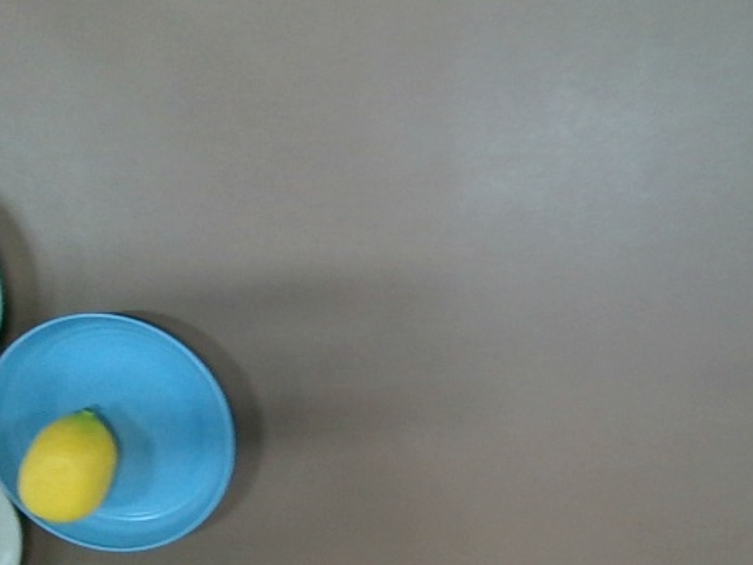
Suppose the right arm holds the blue plate located at column 116, row 365 and the left arm holds the lemon, each across its width. Which arm has its fingers closer together, right arm or left arm?
1. right arm
2. left arm
Answer:
2
Which direction, left or right, would you tug the lemon to get it nearer the middle of the image?
1. left
2. right
Answer:
2
In a smallest-to-largest lineup, would putting the blue plate located at column 116, row 365 before the lemon be a mistake?
1. yes
2. no
Answer:
1
